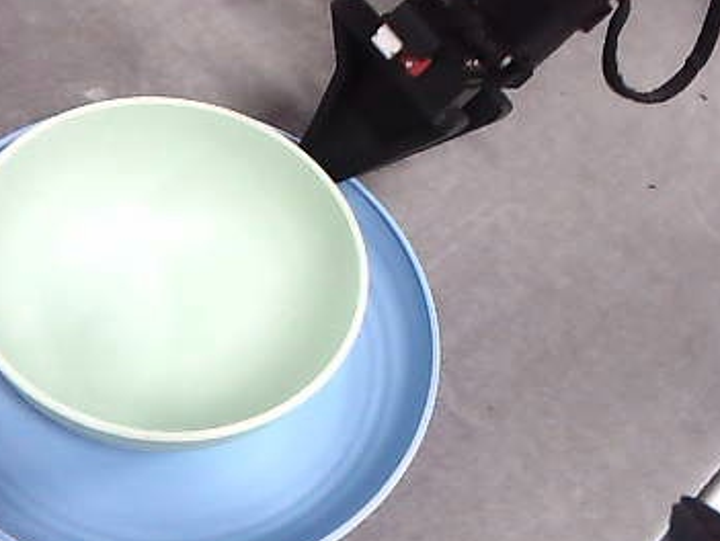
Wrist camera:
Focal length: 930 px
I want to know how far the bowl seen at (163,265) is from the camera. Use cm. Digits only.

37

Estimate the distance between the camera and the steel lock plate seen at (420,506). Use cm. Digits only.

steel lock plate not found

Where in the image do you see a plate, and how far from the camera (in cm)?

(171,521), 32 cm

